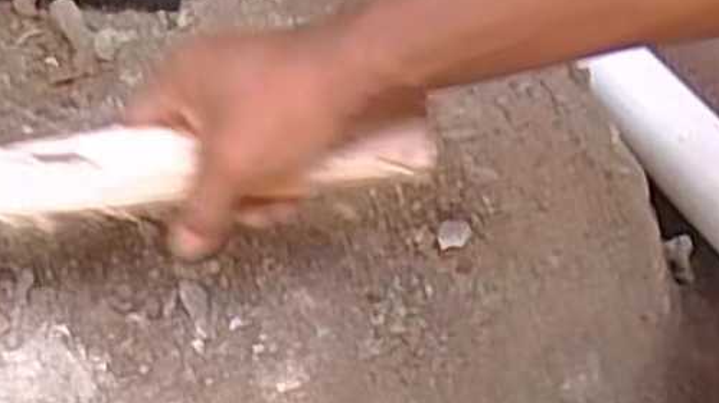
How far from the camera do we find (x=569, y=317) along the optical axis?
28.25 inches

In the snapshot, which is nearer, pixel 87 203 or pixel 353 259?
pixel 87 203

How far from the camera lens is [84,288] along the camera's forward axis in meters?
0.577

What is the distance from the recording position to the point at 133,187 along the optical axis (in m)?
0.462

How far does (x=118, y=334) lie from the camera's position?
0.570 meters

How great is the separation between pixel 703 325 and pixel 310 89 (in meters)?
0.568

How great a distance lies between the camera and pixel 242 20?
708 mm

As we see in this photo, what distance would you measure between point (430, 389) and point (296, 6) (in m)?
0.290

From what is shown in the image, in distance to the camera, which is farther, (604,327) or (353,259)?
(604,327)

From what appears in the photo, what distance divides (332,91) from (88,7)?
0.307 meters

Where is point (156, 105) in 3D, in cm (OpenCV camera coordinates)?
(-9.7, -4.5, 47.0)

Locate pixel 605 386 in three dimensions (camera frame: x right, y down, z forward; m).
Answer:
(0.179, 0.135, 0.733)

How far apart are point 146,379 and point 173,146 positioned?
0.540ft

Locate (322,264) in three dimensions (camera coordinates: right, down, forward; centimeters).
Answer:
(-2.5, 4.1, 64.6)

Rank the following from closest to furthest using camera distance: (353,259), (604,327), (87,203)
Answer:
(87,203) < (353,259) < (604,327)

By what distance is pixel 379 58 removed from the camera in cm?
41.8

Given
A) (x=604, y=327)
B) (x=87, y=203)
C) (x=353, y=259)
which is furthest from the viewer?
(x=604, y=327)

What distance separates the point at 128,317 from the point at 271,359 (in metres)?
0.090

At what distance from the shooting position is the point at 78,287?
0.575 metres

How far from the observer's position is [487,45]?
1.343 feet

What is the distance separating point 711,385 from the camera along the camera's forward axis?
2.740 feet

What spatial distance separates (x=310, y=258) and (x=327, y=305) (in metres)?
0.040
